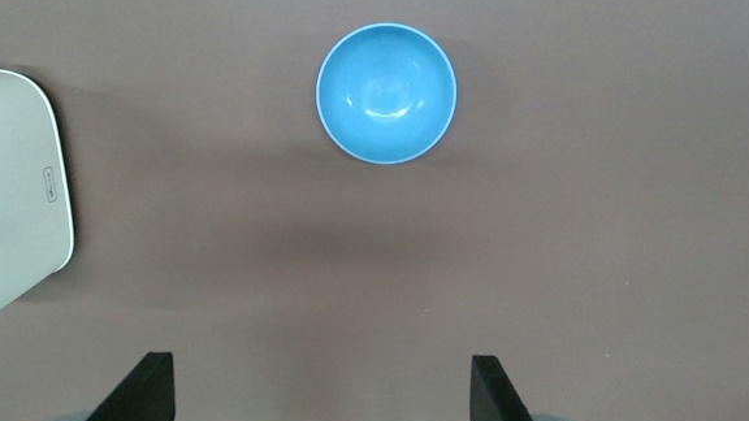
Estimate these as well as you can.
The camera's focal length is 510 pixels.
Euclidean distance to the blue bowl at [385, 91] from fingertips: 39.4 cm
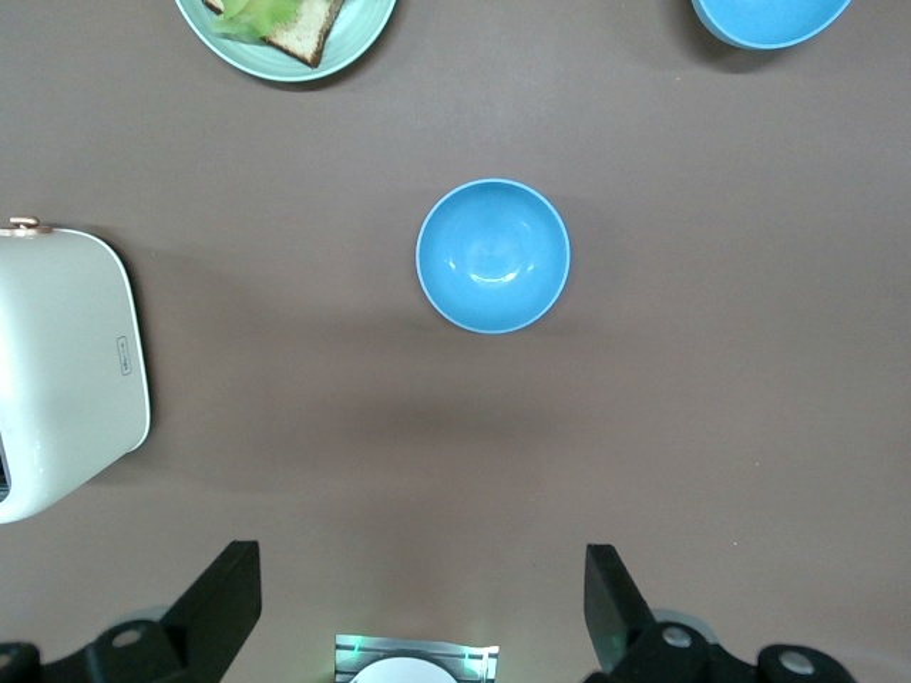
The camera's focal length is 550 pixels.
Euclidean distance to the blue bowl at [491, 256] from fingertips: 39.3 cm
